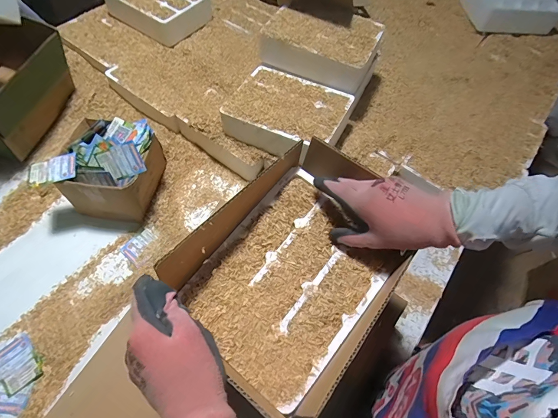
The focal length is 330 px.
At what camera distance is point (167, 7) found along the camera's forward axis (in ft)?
2.869

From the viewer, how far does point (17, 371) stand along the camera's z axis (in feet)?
1.806

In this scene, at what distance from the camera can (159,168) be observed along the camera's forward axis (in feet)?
2.425

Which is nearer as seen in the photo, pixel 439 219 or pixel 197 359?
pixel 197 359

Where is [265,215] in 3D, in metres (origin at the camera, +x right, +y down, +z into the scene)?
(-0.017, 0.009, 0.431)

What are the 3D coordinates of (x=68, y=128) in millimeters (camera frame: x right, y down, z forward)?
(-520, -200, 819)

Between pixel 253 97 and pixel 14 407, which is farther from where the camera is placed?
pixel 253 97

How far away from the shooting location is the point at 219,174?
788 mm

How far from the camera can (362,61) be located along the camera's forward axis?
0.686 m

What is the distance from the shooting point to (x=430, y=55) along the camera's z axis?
0.943 m

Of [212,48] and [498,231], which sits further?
[212,48]

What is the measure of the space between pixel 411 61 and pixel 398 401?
2.880 ft

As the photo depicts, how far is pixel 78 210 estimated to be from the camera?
68.5 centimetres

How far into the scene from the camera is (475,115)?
0.825 meters

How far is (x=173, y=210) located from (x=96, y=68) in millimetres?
500

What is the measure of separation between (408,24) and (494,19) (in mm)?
260

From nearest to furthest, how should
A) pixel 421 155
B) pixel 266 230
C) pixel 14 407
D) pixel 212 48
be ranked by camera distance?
pixel 266 230 → pixel 14 407 → pixel 421 155 → pixel 212 48

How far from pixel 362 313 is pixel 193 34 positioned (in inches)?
34.85

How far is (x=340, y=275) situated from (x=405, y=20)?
3.115 ft

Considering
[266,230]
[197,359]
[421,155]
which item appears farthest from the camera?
[421,155]

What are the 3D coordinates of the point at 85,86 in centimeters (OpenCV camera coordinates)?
(-51.1, -32.5, 87.5)

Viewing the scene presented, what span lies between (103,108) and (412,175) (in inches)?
30.58

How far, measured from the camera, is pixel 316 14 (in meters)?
0.803
